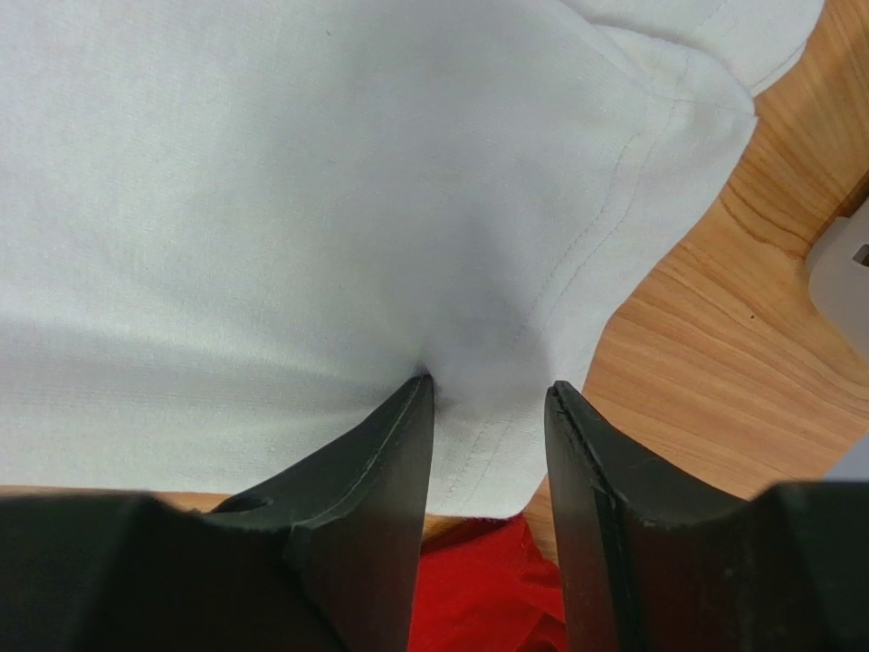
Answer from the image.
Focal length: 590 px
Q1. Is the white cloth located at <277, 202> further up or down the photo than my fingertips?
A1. Up

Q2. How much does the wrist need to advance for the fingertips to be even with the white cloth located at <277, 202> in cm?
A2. 1.1cm

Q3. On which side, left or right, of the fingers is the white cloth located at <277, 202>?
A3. Left

